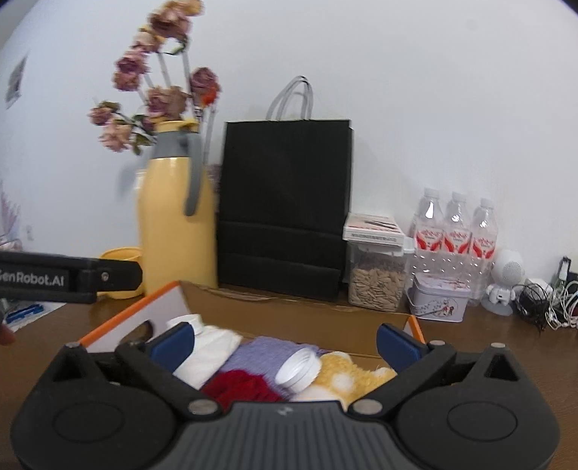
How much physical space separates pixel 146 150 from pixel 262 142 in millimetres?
422

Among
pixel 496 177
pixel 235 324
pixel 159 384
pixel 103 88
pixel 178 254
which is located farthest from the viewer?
pixel 103 88

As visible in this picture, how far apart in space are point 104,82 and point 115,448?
1.101 meters

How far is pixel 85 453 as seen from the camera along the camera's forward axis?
2.9 cm

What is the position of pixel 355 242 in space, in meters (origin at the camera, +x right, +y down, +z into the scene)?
(0.111, 0.011, 0.459)

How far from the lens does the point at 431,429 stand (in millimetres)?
41

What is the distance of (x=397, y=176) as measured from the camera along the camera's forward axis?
547 mm

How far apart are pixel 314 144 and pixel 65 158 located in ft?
3.415

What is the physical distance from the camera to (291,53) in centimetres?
55.2

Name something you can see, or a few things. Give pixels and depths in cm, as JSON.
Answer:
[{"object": "red cloth", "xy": [245, 388], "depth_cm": 18.8}, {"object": "loose white cap", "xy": [299, 369], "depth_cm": 21.1}, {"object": "small tin", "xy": [437, 301], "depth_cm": 43.2}, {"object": "brown wooden table", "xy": [494, 337], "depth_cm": 37.0}, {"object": "purple cloth", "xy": [267, 354], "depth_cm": 27.1}]

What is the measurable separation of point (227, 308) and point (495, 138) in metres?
0.624

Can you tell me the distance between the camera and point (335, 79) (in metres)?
0.541

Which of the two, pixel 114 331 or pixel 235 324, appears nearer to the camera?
pixel 114 331

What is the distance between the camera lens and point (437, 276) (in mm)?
489

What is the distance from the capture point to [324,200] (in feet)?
1.586

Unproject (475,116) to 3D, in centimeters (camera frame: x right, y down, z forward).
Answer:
(39.6, -26.4, 46.5)

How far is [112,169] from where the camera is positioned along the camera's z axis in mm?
771

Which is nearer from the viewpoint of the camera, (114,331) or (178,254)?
(114,331)
